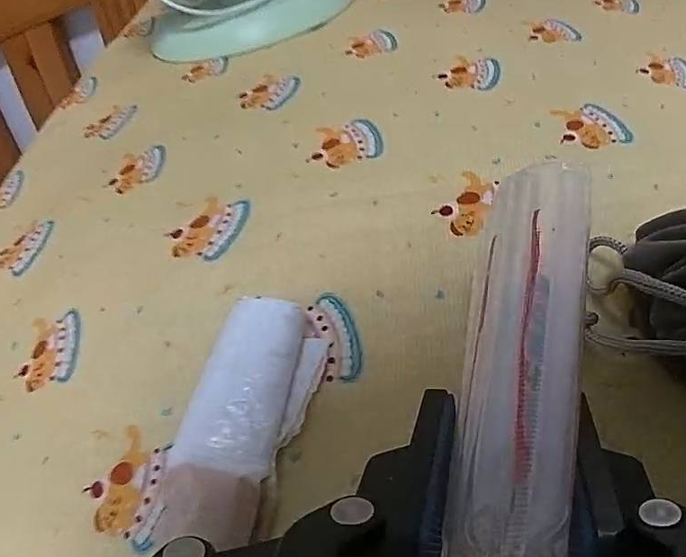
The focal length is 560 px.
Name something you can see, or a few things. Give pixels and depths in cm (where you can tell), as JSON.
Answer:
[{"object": "yellow cake-print tablecloth", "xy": [403, 193], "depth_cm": 22.6}, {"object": "clear plastic packet", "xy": [526, 355]}, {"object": "dark grey drawstring pouch", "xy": [673, 291], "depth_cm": 13.1}]

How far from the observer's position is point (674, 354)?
148 mm

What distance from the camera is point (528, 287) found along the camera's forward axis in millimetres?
105

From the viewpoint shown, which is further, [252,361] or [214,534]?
[252,361]

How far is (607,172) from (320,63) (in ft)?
0.638

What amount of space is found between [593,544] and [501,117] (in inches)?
8.86

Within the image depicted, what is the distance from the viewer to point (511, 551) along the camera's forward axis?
77 millimetres

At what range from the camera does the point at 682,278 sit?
131mm

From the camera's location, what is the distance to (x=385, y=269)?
0.200m

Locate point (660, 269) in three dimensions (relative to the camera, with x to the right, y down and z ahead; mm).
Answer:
(89, -2, 138)

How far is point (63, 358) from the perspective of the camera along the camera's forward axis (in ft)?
0.669

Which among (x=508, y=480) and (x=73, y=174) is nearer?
(x=508, y=480)

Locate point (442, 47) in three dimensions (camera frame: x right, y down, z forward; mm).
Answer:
(55, -142, 317)

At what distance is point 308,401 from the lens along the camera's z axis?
0.555 ft

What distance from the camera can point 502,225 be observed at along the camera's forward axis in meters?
0.119

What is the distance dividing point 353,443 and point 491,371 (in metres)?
0.070

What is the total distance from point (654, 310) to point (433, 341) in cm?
6.9

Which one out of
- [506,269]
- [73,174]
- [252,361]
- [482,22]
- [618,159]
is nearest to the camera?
[506,269]
